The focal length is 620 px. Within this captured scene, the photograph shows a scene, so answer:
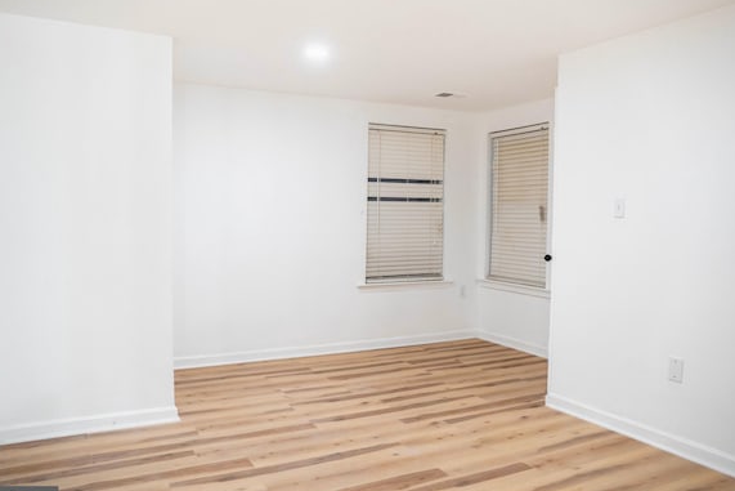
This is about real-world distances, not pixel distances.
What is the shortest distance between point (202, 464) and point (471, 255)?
3.94 meters

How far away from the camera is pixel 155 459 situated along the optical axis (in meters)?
3.27

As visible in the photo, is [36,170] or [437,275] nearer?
[36,170]

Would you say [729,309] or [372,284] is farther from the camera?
[372,284]

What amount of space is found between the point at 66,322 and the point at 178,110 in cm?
217

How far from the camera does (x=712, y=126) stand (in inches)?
126

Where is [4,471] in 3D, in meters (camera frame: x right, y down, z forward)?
(-1.77, 1.10, 3.09)

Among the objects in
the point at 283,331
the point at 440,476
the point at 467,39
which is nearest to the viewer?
the point at 440,476

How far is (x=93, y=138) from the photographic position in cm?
361

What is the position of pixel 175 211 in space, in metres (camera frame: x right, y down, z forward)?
(-1.57, -0.27, 5.15)

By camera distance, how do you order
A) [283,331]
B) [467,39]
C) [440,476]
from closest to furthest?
[440,476]
[467,39]
[283,331]

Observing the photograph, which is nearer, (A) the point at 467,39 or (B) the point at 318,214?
(A) the point at 467,39

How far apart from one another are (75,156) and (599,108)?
311 cm

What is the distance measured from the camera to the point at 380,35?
144 inches

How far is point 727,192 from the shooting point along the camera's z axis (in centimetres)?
312

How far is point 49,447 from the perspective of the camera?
3.40 m

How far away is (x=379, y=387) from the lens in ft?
15.4

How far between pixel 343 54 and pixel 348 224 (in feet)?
6.60

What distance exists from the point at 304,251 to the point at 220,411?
1908 mm

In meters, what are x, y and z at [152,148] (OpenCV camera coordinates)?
(-1.28, -0.58, 3.75)

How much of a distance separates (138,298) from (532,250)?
3606 mm

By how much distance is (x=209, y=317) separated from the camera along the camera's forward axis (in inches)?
208

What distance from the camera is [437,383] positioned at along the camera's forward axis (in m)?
4.80
